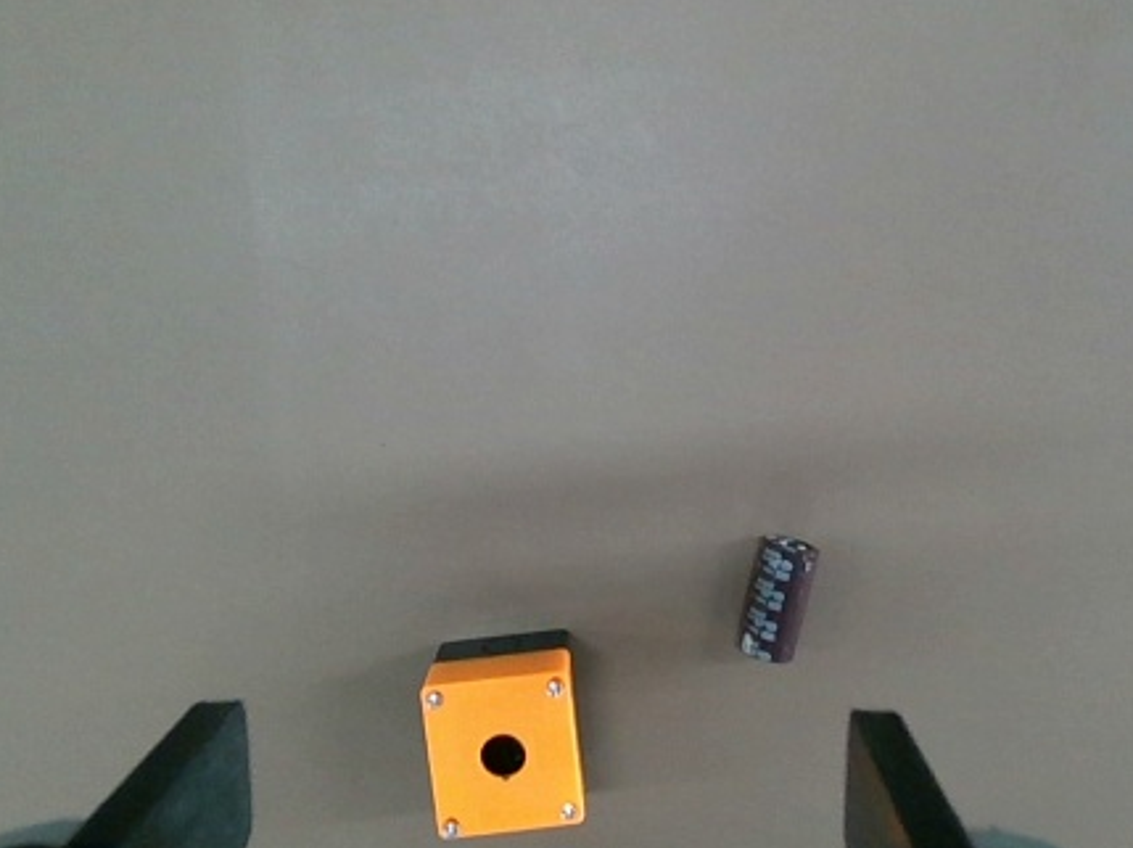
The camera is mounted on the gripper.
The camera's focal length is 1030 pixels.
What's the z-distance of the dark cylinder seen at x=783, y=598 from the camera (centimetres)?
~53.1 cm
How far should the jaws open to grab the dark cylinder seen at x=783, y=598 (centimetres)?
~3.3 cm
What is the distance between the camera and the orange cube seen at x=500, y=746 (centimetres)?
~50.6 cm
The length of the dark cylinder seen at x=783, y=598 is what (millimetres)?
~65 mm
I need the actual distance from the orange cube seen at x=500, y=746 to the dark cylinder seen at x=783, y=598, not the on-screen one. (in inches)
~6.3 in
